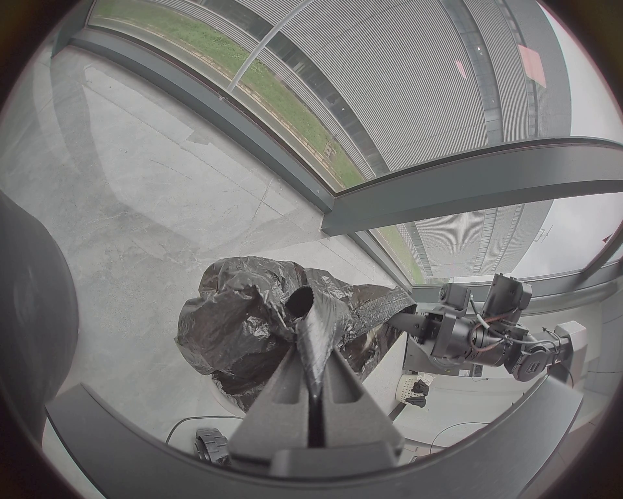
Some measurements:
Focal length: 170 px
| the spot at <445, 187> camera range (millimeters) | 370 |
| the spot at <202, 263> → the spot at <253, 237> length (millimeters) | 155 |
| estimated depth of the spot at <253, 237> (millimeters) | 456 |
| depth reading for the spot at <212, 225> (millimeters) | 372 |
| range to the spot at <361, 121> (millimeters) | 387 |
